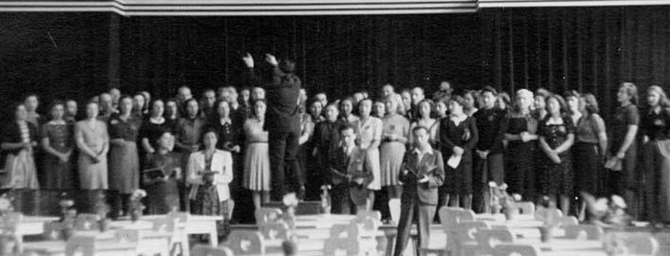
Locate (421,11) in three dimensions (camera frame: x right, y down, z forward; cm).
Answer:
(131, -178, 1312)

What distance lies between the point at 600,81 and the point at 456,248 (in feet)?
23.0

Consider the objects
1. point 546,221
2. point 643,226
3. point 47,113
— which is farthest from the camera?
point 47,113

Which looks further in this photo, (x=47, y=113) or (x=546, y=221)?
(x=47, y=113)

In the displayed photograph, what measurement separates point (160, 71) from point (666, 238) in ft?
26.0

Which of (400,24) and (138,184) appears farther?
(400,24)

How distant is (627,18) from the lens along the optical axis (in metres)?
12.3

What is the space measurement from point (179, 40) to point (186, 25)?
265 mm

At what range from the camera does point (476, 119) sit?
418 inches

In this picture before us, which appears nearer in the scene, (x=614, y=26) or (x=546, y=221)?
(x=546, y=221)

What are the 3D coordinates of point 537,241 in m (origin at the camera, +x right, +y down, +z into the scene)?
(1.46, 0.82, 6.23)

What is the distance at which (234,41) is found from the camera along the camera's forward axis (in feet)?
44.4

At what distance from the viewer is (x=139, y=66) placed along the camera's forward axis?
13391 mm

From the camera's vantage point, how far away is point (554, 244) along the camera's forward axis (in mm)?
5867

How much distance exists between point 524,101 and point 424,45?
3.20m

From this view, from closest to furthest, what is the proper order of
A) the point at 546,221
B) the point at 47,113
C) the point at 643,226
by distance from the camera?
the point at 546,221 → the point at 643,226 → the point at 47,113

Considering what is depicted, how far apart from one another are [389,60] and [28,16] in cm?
535

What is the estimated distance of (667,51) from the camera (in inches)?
483

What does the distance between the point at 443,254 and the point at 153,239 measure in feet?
8.88

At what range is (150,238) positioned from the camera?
6.58 metres

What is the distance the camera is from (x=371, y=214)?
756 centimetres

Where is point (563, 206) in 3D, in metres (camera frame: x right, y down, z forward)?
(2.74, 0.94, 10.35)

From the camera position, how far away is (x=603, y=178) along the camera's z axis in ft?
34.9
